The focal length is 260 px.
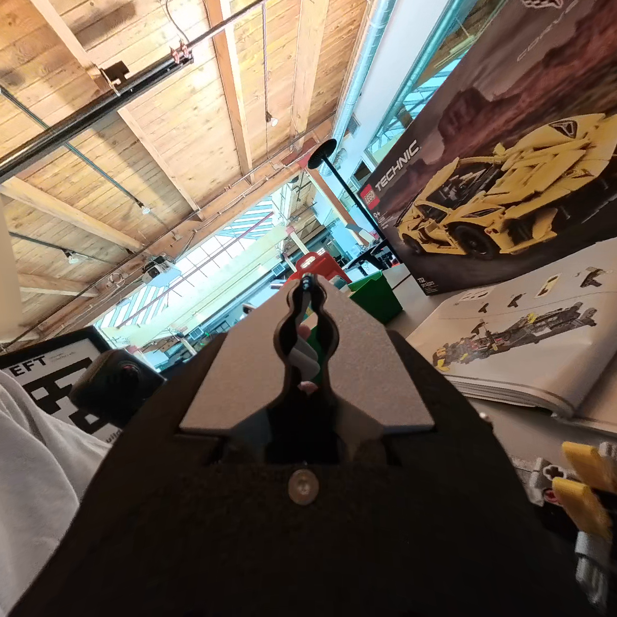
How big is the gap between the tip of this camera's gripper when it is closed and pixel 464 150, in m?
0.309

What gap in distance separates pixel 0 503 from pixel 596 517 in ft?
1.182

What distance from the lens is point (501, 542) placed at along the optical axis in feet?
0.140

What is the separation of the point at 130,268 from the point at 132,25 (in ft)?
11.695

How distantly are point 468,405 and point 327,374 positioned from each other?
3.9cm

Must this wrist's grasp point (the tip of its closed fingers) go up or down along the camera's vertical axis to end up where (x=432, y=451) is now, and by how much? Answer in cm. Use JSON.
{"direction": "down", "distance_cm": 4.8}

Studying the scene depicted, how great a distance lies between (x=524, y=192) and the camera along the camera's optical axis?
29.3cm

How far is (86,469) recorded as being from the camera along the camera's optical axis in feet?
0.856

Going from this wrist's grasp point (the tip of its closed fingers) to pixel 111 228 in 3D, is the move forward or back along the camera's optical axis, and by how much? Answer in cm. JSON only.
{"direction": "forward", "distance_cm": 377.8}

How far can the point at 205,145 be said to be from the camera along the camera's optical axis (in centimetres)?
383.2

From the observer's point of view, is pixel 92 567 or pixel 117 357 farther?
pixel 117 357

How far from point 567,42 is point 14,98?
11.181ft

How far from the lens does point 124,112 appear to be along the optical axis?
239.0 centimetres

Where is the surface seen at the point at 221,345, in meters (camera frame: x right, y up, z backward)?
(-0.030, -0.013, -0.089)

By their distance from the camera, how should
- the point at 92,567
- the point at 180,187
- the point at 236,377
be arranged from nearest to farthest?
the point at 92,567, the point at 236,377, the point at 180,187

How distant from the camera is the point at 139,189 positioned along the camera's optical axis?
372.7cm

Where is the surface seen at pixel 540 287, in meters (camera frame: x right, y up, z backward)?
(0.255, 0.023, -0.285)

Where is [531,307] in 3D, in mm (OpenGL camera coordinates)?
(233, 2, -270)

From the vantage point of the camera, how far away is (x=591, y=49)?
0.663 ft

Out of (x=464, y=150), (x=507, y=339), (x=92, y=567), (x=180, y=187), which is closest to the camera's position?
(x=92, y=567)

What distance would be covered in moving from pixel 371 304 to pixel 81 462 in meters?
0.497

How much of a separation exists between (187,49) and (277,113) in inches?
99.66

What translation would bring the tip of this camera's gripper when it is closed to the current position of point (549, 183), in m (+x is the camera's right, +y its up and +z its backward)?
(0.254, 0.116, -0.119)

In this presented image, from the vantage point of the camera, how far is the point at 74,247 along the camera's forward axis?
3.806 m

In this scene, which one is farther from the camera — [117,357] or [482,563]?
[117,357]

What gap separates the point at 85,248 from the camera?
3972mm

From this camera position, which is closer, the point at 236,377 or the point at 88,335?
the point at 236,377
